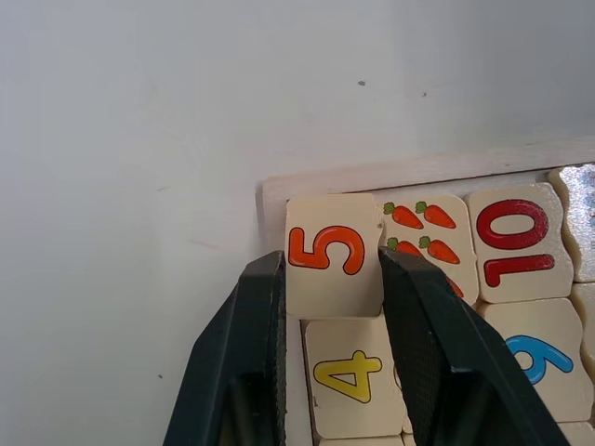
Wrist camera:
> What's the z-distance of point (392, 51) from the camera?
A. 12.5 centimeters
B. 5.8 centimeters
A. 12.5 centimeters
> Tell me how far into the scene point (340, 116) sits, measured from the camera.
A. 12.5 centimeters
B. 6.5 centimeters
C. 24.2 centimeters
A. 12.5 centimeters
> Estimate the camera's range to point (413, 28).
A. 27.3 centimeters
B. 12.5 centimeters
B. 12.5 centimeters
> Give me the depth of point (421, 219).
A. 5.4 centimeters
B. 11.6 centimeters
B. 11.6 centimeters
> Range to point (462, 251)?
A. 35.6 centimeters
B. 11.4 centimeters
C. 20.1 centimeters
B. 11.4 centimeters
